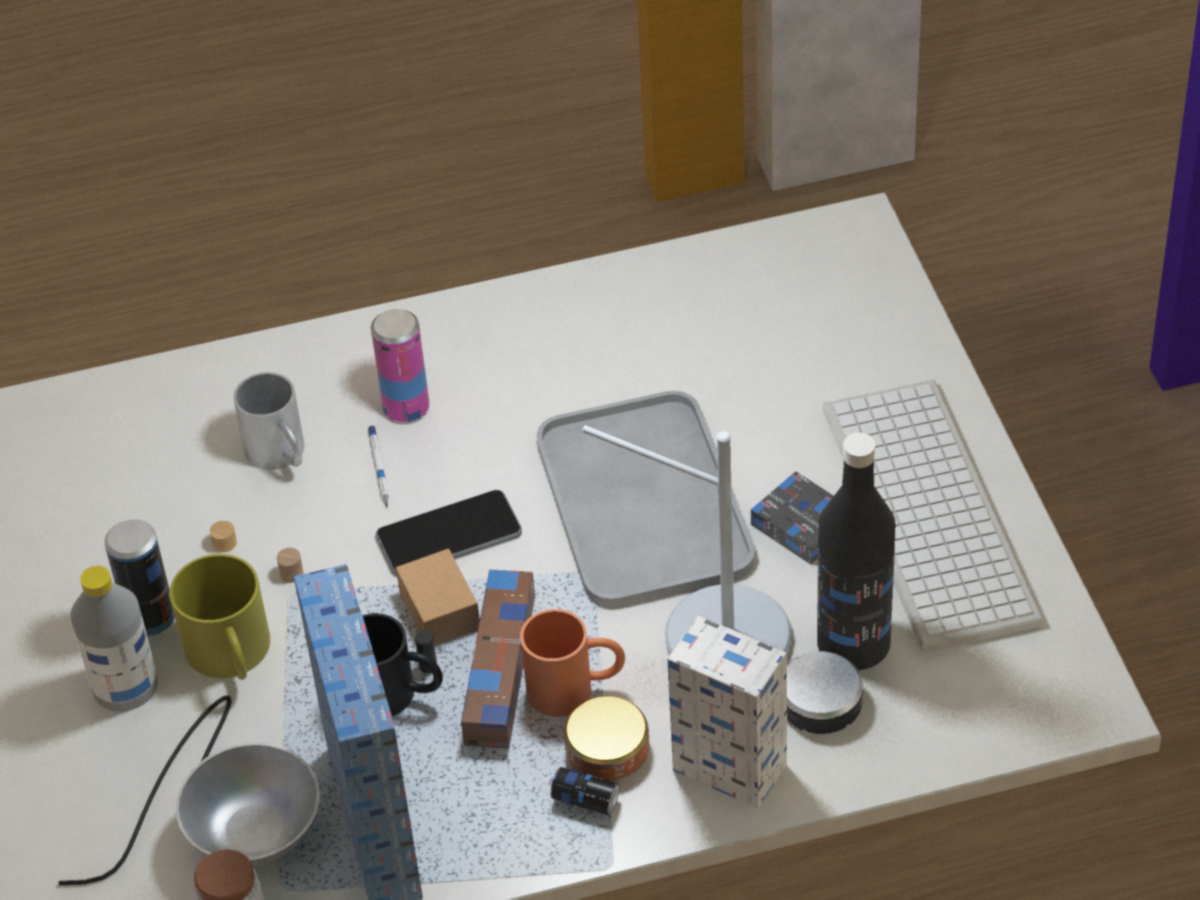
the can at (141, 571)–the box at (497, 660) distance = 0.38 meters.
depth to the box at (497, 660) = 2.90 meters.
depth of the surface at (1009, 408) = 4.04 meters.
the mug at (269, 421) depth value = 3.09 meters.
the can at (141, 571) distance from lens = 2.91 meters.
